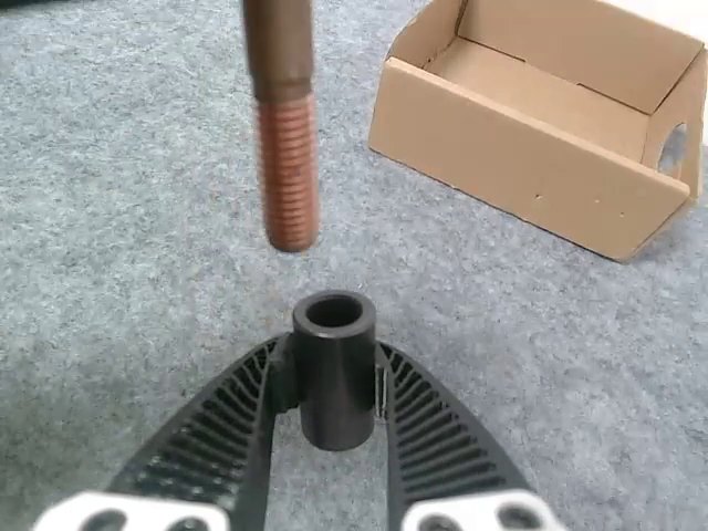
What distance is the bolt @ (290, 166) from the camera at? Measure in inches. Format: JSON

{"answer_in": 3.2}

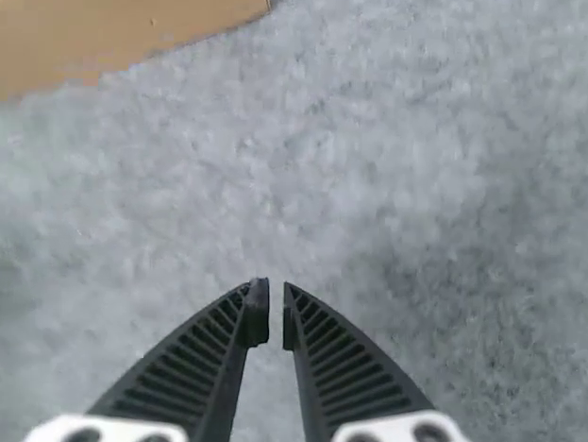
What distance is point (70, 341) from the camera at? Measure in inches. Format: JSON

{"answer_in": 8.3}

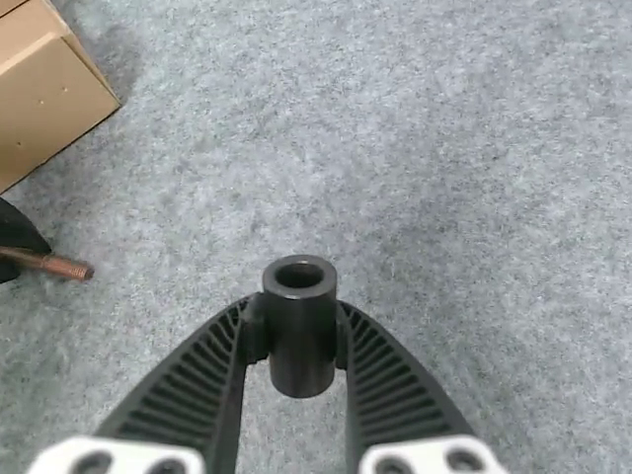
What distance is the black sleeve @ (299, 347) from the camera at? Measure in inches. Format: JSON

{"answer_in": 4.8}

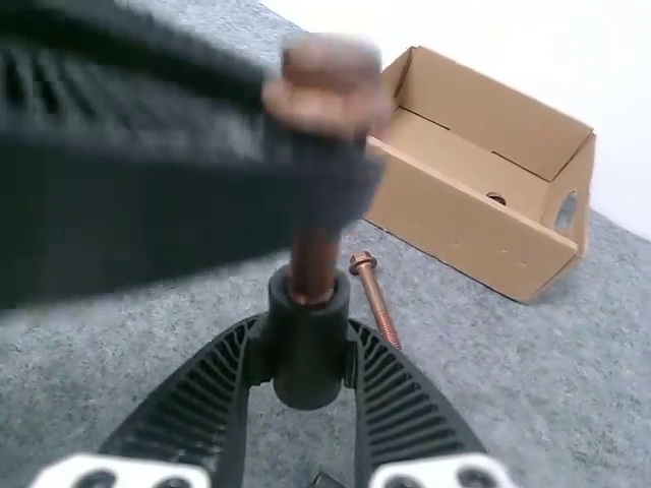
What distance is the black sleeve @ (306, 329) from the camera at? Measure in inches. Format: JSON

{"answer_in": 4.2}

